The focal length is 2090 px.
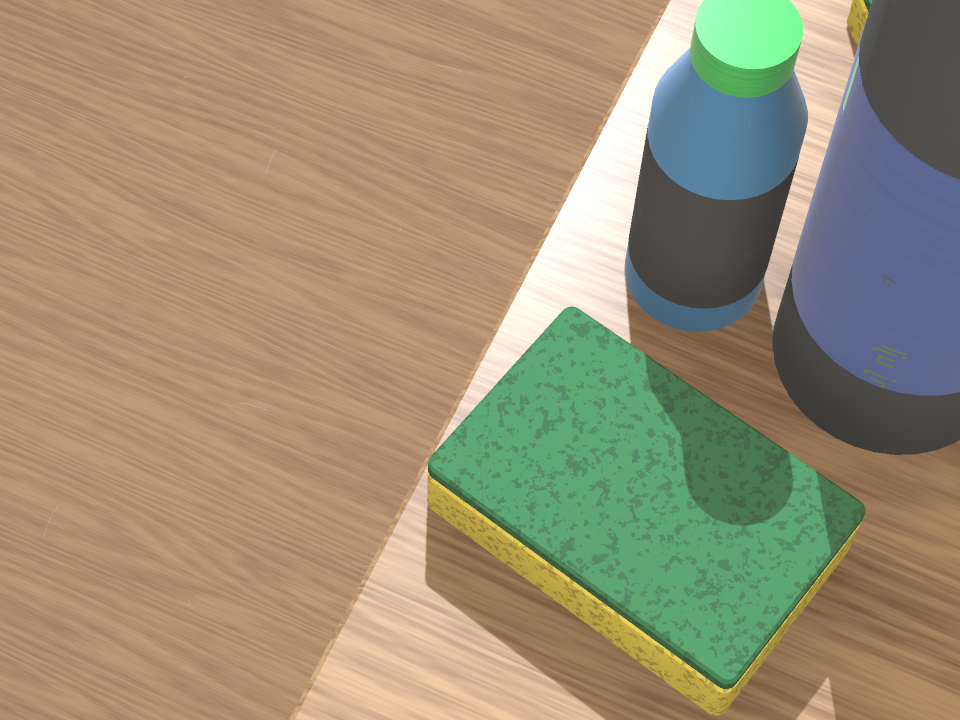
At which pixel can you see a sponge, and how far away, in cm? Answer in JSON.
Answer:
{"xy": [643, 507], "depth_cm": 61.7}

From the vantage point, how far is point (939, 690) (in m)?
0.624

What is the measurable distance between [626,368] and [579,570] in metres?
0.069

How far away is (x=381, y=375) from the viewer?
67.54 inches

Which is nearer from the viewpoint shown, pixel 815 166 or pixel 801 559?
pixel 801 559

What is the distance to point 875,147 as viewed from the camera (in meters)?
0.548

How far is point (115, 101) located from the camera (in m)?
1.841

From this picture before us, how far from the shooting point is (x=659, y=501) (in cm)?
61.9

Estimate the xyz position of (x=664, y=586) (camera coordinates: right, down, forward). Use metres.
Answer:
(0.053, 0.066, 0.605)

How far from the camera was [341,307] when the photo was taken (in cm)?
174.6

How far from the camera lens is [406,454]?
1.681 m

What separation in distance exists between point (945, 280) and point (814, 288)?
0.186 feet

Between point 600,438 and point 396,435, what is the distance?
1067 mm

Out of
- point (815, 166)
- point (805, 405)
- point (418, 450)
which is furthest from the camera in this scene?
point (418, 450)

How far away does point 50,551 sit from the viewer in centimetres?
163.1

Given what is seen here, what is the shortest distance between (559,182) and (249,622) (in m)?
0.480

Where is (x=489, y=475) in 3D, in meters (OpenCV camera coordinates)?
(0.003, 0.034, 0.621)

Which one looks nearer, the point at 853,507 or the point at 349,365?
the point at 853,507
